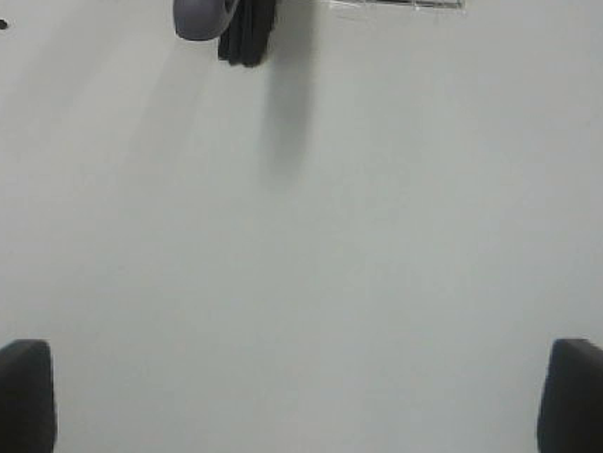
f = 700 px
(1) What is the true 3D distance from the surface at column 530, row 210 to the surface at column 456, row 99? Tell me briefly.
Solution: Estimated: 10.6 centimetres.
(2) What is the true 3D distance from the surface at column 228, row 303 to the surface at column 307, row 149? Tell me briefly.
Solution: Estimated: 12.7 centimetres.
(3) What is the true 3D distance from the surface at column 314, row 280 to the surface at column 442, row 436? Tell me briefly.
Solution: Estimated: 11.1 centimetres.
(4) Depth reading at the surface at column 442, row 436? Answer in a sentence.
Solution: Its depth is about 35.6 centimetres.
